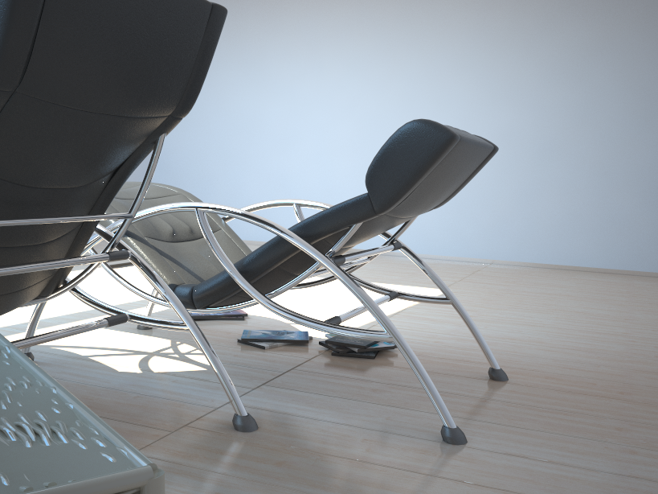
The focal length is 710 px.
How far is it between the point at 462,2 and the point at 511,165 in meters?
1.60

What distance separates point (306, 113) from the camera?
7512mm

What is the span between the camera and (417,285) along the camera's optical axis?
528 centimetres

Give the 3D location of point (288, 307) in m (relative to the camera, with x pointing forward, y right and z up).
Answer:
(4.19, -0.24, -0.36)

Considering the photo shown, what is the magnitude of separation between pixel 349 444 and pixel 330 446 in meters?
0.06

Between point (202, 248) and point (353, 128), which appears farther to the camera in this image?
point (353, 128)

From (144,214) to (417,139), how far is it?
39.4 inches

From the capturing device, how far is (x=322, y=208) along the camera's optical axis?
3057mm

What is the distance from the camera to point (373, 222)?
92.3 inches

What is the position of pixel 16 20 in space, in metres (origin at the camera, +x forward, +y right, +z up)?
(1.44, -0.63, 0.45)

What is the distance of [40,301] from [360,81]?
5.41 meters

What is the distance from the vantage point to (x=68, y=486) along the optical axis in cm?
58

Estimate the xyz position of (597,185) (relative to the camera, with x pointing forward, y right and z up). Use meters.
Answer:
(6.45, 2.41, 0.55)

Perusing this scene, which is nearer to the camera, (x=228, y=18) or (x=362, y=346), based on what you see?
(x=362, y=346)

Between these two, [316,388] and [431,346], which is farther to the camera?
[431,346]

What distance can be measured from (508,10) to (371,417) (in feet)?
17.5

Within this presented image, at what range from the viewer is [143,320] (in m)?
2.27

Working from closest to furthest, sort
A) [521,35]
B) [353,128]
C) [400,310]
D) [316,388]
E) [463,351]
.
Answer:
[316,388] → [463,351] → [400,310] → [521,35] → [353,128]

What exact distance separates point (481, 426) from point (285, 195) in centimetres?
561

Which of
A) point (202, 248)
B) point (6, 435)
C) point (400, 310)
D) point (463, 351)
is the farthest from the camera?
point (400, 310)

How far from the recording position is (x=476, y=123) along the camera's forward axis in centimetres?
683

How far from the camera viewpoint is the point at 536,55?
6.58 metres

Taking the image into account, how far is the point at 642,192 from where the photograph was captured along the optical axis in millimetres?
6309
